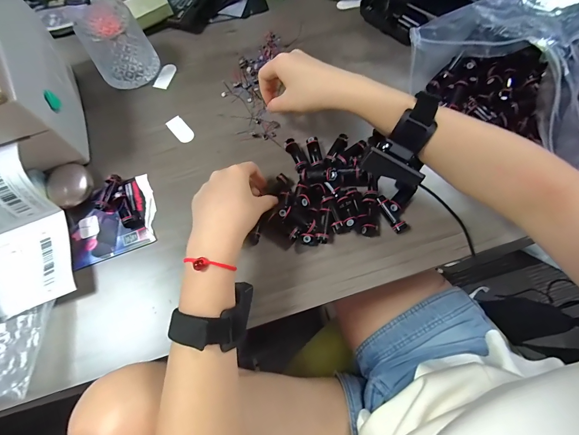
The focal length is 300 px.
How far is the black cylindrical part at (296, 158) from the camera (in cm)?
40.2
